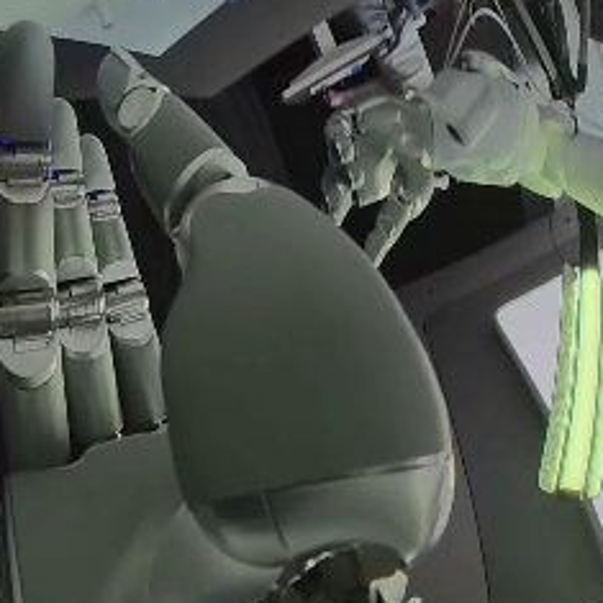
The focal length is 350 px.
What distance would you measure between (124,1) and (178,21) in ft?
0.326

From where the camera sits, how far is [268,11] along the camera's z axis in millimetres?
407

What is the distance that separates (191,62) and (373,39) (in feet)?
4.369

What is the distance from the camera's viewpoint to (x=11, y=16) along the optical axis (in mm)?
123

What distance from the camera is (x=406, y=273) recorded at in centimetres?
314.4

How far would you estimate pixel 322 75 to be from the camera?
157.2 centimetres

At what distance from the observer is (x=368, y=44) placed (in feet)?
4.801

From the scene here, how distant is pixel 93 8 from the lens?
17.8 centimetres

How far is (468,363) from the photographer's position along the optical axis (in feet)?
7.438

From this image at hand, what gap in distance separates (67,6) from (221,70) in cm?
45.7

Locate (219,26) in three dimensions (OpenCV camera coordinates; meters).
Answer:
(-0.087, -0.274, 0.367)

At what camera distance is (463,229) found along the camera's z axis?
2988 millimetres

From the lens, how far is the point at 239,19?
379 mm

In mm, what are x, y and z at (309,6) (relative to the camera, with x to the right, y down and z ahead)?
(37, -375, 487)

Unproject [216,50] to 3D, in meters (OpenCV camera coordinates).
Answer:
(-0.110, -0.296, 0.443)
